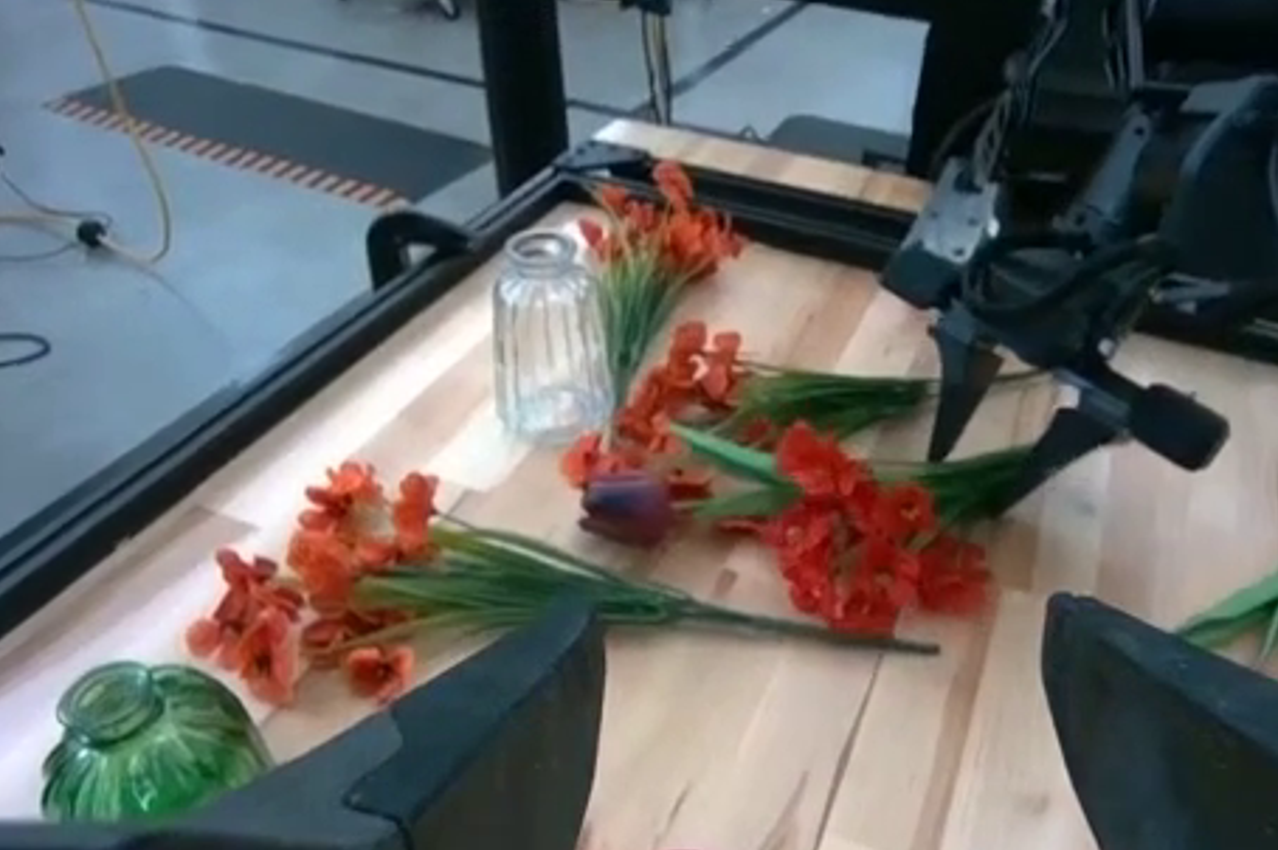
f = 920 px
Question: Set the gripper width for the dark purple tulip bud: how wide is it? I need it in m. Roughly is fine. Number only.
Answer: 0.04

